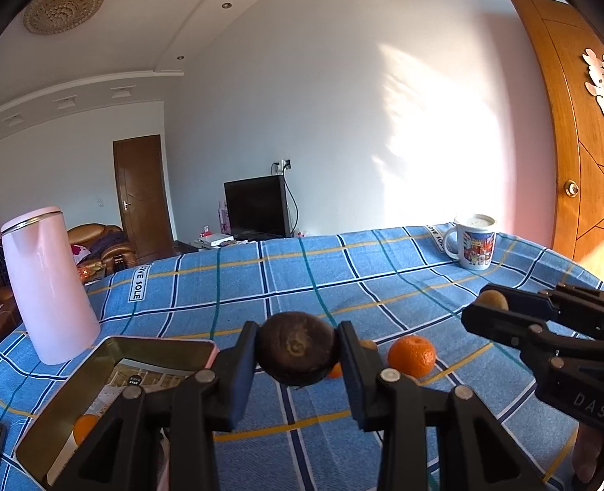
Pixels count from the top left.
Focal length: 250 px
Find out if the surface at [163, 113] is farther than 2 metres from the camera Yes
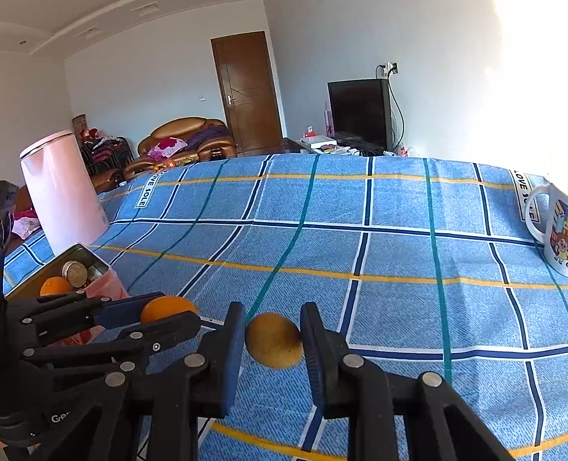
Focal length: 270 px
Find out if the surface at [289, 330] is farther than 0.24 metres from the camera No
